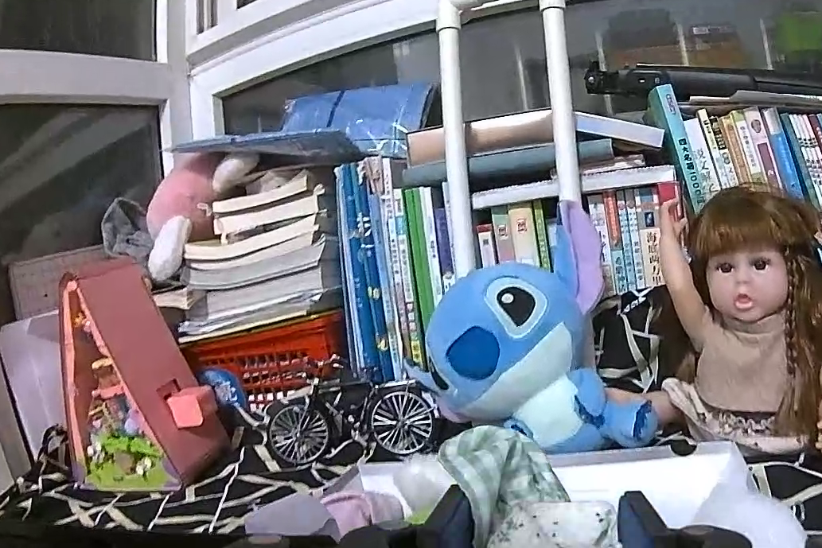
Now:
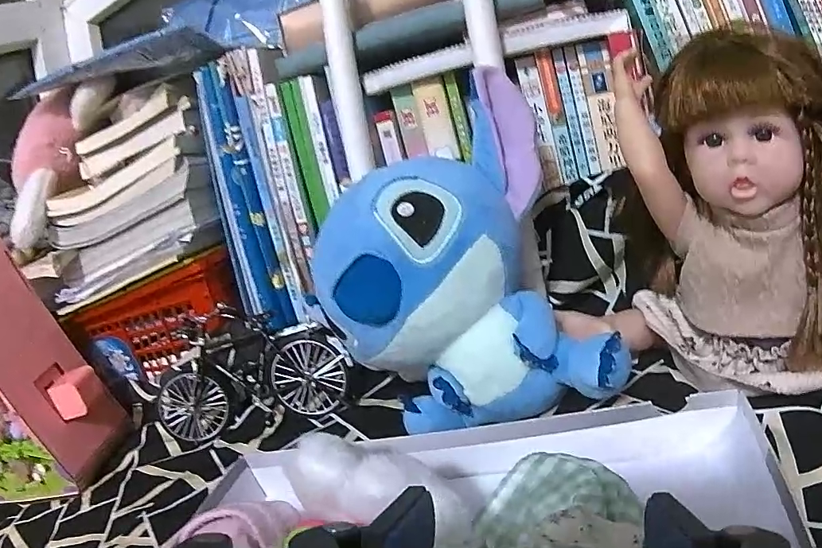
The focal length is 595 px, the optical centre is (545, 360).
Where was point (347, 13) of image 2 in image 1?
[464, 143]
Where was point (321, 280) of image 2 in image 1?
[437, 342]
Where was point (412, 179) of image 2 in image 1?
[513, 277]
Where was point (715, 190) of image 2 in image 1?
[725, 303]
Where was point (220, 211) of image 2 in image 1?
[342, 282]
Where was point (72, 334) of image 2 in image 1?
[188, 360]
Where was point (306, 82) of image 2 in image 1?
[426, 191]
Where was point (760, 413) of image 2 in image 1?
[749, 466]
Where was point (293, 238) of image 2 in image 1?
[401, 312]
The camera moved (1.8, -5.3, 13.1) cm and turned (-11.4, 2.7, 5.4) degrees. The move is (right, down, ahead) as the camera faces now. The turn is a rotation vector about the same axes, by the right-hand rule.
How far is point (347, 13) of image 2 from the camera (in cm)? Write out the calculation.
In image 1: (464, 143)
Lens distortion: too large to triangulate
Estimated depth ≈ 37.2 cm
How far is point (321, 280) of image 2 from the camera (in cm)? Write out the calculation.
In image 1: (437, 342)
Lens distortion: too large to triangulate
Estimated depth ≈ 34.3 cm
